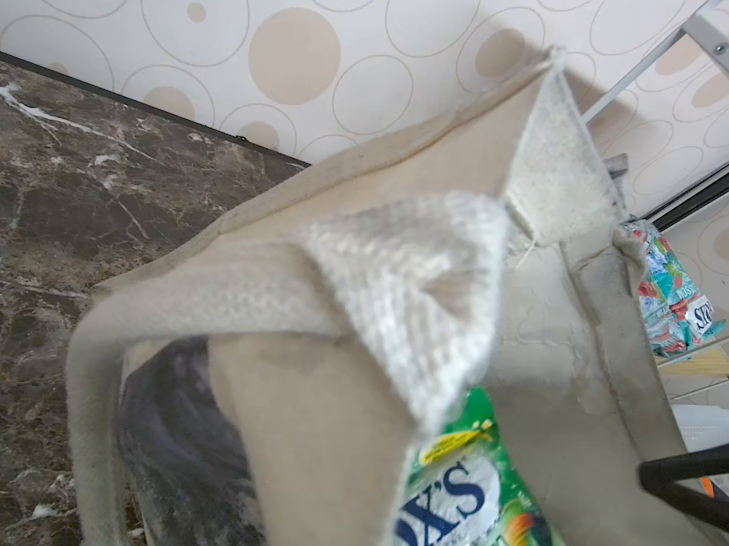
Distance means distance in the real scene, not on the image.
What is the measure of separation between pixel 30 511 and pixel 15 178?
0.768ft

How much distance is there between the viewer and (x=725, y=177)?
2.613ft

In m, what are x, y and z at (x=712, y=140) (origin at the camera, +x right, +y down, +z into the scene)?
(0.554, -0.200, 0.732)

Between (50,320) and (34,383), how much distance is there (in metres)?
0.04

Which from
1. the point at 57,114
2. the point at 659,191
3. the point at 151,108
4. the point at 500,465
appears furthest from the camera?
the point at 659,191

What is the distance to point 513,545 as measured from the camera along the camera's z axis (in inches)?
7.50

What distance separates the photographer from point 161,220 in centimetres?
36.1

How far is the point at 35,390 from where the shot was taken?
0.24m

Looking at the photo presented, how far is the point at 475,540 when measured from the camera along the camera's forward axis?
18.8 cm

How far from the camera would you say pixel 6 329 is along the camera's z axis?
0.25m

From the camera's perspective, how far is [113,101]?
39.6 centimetres

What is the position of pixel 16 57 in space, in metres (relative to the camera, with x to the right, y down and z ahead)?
(-0.349, -0.202, 0.375)

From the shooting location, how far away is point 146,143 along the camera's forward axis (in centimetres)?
39.6

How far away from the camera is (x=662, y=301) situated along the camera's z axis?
0.41 metres

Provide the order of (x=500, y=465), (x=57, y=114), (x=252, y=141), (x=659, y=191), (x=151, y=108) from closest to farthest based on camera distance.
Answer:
1. (x=500, y=465)
2. (x=57, y=114)
3. (x=151, y=108)
4. (x=252, y=141)
5. (x=659, y=191)

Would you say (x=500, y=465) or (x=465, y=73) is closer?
(x=500, y=465)

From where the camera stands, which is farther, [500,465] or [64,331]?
[64,331]

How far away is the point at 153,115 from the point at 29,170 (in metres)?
0.14

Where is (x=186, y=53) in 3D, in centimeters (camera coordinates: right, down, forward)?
(-19.2, -22.0, 42.2)

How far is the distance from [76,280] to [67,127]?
15.3 cm

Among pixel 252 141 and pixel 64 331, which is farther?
pixel 252 141

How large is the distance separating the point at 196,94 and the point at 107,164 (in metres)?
0.15

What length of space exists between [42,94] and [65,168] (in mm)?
85
